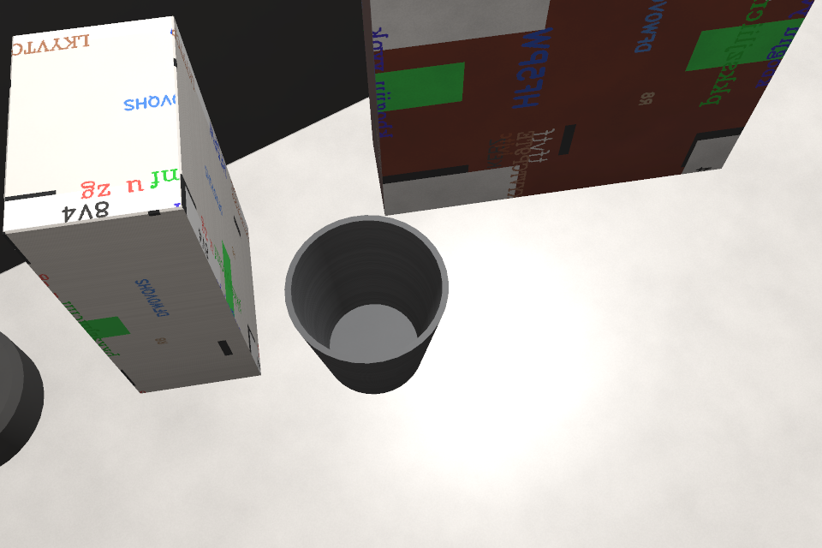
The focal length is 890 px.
Q: From where this photo was taken, how far away is the box seen at (130, 202)? Round it.
A: 32 cm
Q: Say which is nearer to the lens: the cup seen at (367, 300) or the point at (98, 166).
A: the point at (98, 166)
Q: Say the depth of the point at (396, 86). Round it.
A: 41 cm
Q: What depth does the camera see the point at (91, 328) at? Round it.
A: 39 cm
Q: Need depth of the point at (223, 209) from the camera. Round it.
A: 42 cm
Q: Less than 25 cm between the lens and the point at (238, 346)? True or false?
A: false
Q: What is the distance between the camera and the point at (666, 83)? Round it.
A: 45 cm
